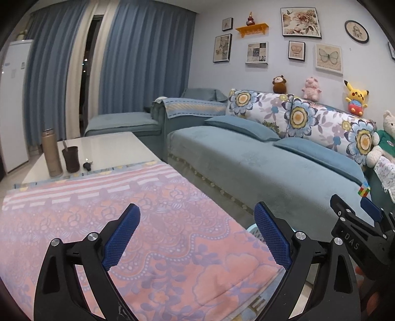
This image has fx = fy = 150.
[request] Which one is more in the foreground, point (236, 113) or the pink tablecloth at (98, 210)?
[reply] The pink tablecloth at (98, 210) is nearer.
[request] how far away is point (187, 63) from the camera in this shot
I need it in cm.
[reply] 230 cm.
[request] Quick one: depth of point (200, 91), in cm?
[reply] About 201 cm from the camera.
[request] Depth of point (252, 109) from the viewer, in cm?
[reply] Around 120 cm.
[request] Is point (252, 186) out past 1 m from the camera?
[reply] No
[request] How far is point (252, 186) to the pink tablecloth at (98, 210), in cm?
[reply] approx 61 cm
